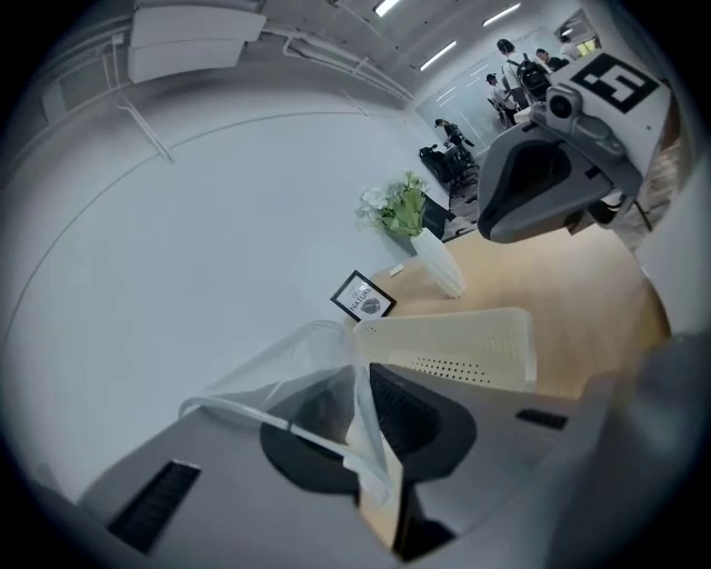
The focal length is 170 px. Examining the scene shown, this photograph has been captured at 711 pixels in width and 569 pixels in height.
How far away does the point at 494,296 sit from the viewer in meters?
0.31

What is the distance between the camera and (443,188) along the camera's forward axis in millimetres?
2689

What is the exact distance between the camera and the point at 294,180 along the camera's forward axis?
844 millimetres

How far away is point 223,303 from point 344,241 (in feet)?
2.27

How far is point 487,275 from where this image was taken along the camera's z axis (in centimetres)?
36.6

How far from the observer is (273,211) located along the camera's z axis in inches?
28.90

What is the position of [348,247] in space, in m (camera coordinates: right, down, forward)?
(-0.053, -0.214, 0.970)

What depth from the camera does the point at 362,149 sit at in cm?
136.2

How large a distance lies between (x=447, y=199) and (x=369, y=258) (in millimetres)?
2555

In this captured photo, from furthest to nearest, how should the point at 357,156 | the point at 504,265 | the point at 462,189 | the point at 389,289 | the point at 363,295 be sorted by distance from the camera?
the point at 462,189 → the point at 357,156 → the point at 389,289 → the point at 363,295 → the point at 504,265

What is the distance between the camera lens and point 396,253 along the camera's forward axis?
1.24 m

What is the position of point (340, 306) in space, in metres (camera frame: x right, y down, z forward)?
(-0.061, 0.081, 0.598)

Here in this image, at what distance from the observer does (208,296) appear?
1.656 ft

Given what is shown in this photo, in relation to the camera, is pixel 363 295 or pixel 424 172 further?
pixel 424 172

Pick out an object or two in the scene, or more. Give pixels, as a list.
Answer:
- basket (467, 339)
- cup (291, 379)

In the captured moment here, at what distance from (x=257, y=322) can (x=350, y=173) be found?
119.5 centimetres

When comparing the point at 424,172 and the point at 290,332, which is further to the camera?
the point at 424,172

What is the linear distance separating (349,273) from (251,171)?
769 mm
